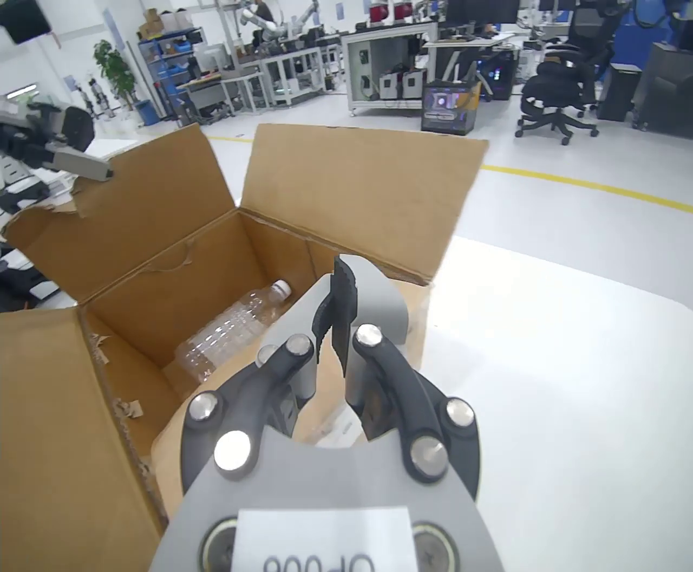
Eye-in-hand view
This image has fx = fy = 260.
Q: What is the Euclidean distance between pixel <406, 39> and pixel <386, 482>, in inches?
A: ~163.2 inches.
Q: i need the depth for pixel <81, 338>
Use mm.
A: ~217 millimetres.
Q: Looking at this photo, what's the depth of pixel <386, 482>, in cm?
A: ~5.3 centimetres.
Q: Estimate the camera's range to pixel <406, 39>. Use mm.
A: ~2928 millimetres.
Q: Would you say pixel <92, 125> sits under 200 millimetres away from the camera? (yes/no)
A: No.
